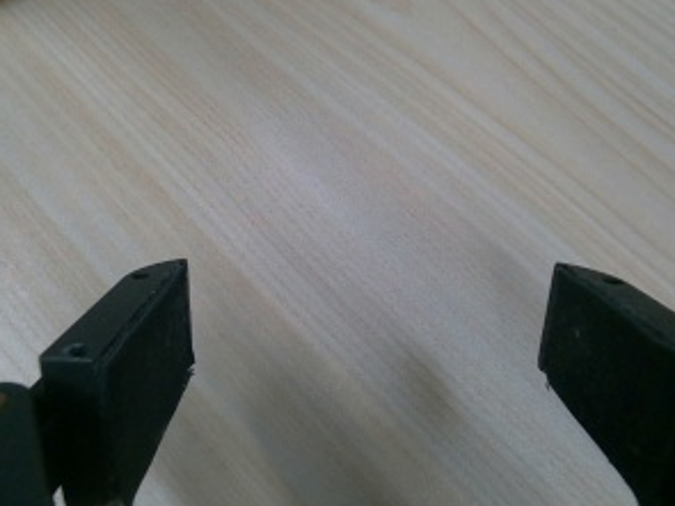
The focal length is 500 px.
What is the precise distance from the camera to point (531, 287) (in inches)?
5.65

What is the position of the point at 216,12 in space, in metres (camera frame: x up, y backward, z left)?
(0.079, -0.160, 0.040)

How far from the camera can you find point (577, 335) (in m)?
0.089

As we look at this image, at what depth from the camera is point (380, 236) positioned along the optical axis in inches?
5.59

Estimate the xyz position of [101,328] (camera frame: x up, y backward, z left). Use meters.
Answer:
(-0.011, -0.068, 0.033)

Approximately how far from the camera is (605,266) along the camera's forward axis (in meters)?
0.150

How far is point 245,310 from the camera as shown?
13.0cm

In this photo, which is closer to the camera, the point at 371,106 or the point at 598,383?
the point at 598,383

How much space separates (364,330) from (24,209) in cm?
9.7

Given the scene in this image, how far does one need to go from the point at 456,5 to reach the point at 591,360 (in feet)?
0.455

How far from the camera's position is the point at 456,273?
0.142 m

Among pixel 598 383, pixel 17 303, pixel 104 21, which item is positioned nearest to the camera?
pixel 598 383

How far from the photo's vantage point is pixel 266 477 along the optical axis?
117mm

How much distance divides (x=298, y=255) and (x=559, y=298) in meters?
0.068

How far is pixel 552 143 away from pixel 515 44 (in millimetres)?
39

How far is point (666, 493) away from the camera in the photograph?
0.231 feet

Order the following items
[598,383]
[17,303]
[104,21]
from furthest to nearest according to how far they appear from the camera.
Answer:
[104,21] > [17,303] > [598,383]

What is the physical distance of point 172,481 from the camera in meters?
0.114

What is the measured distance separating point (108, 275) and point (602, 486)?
13.7cm

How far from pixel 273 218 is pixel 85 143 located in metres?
0.058

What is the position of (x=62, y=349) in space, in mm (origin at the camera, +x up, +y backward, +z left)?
(-12, -63, 36)

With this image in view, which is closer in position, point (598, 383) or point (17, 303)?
point (598, 383)

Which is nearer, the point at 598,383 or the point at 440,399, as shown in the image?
the point at 598,383
